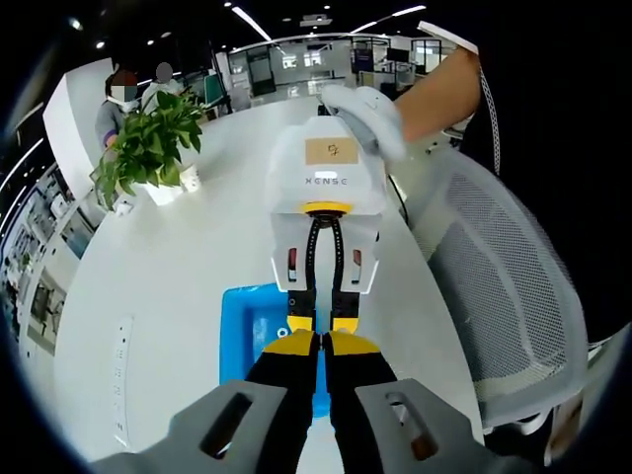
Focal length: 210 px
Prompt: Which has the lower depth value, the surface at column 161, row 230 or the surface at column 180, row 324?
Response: surface at column 180, row 324

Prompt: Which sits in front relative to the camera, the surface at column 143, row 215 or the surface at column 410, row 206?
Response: surface at column 410, row 206

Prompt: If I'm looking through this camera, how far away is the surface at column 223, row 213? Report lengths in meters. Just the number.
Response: 0.449

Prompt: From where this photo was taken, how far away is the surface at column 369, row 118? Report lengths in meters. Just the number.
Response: 0.093

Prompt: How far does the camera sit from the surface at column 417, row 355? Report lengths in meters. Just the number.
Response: 0.217

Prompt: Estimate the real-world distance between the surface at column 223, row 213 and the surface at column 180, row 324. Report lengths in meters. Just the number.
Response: 0.269

